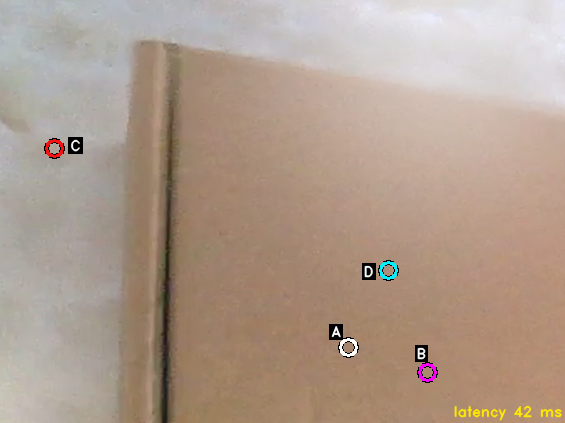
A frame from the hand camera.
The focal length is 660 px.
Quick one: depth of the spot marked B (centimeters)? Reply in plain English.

Roughly 13.6 cm.

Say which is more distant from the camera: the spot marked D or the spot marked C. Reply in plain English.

The spot marked C, I'd say.

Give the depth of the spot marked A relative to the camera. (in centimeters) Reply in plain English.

Roughly 13.2 cm.

